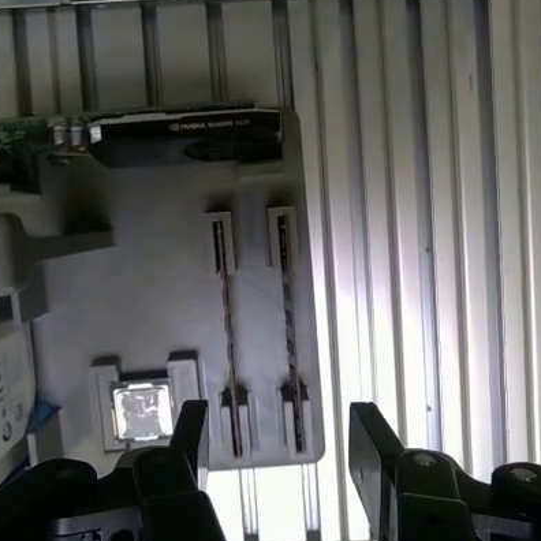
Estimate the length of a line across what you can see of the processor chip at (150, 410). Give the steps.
Physical span ~ 3.4 cm
Edges: (114, 413), (171, 409)
Apparent span = sqrt((171 - 114)**2 + (413 - 409)**2) = 57 px
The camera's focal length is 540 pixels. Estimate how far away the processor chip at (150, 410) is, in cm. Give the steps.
Distance = focal length * physical span / apparent span = 540 * 3.4 / 57 = 32.2 cm
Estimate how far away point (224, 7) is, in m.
0.316
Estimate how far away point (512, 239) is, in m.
0.323
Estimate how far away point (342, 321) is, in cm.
32.8
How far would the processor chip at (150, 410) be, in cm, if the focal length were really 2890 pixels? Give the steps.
Distance = focal length * physical span / apparent span = 2890 * 3.4 / 57 = 172.4 cm
